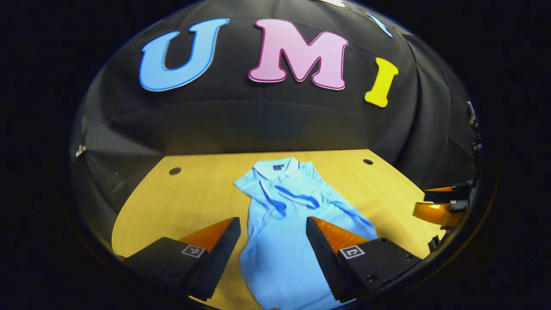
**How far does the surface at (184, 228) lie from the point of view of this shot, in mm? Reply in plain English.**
Roughly 216 mm from the viewpoint.

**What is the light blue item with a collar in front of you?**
Shirt

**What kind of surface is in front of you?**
A light wooden tabletop

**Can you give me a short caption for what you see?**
A light blue collared shirt lies on a wooden table beneath colorful letters on a dark backdrop.

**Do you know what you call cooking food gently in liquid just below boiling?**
Simmering

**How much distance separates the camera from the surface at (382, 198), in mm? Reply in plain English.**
Its depth is about 324 mm.

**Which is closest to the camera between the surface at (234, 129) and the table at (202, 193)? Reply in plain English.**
That's the table at (202, 193).

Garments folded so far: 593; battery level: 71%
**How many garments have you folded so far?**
593 garments

